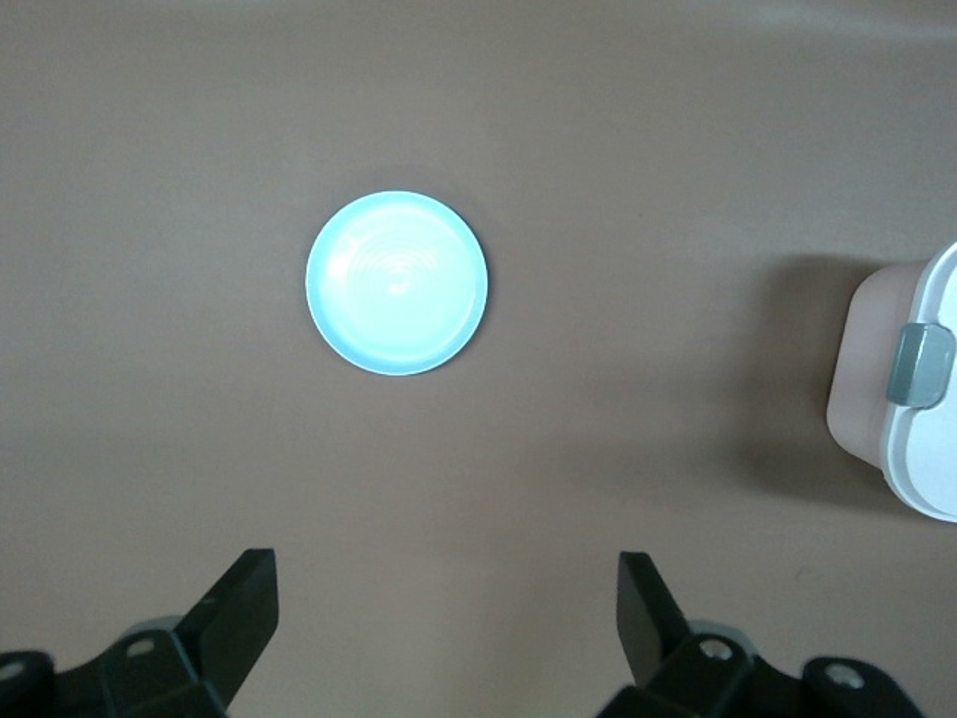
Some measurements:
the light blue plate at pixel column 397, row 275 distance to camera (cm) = 60
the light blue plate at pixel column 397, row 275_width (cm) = 19
